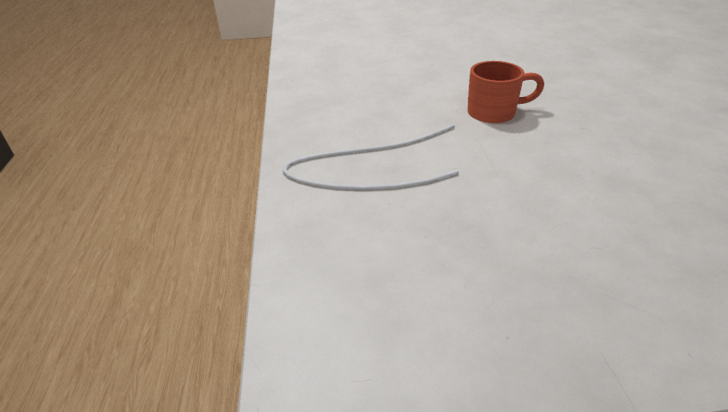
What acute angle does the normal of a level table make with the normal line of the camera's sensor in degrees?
52

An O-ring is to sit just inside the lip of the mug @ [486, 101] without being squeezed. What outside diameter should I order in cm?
6.4

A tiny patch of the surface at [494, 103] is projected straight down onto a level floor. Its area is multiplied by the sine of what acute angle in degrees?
2

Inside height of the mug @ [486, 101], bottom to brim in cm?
6.1

